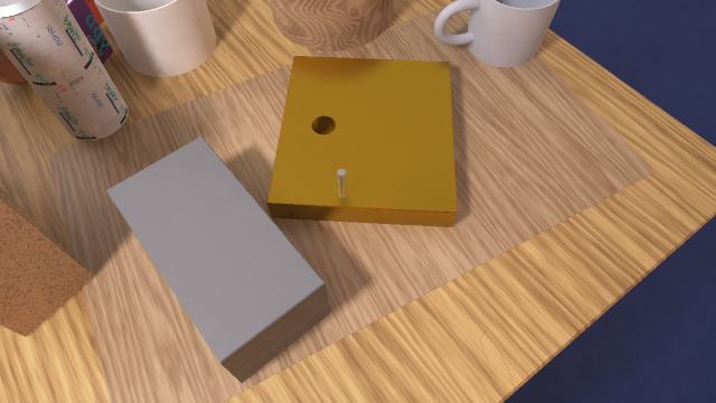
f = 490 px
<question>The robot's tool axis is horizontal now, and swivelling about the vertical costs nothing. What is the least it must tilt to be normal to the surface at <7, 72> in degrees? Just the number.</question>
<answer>0</answer>
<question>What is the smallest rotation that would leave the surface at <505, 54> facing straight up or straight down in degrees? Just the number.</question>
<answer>85</answer>
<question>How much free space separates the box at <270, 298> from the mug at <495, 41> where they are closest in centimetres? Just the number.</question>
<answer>22.8</answer>
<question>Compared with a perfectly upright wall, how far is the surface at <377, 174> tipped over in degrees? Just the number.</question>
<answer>90</answer>
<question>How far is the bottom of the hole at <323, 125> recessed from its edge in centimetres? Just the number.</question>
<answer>1.9</answer>
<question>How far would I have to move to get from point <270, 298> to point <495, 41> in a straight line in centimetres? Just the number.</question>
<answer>31.0</answer>
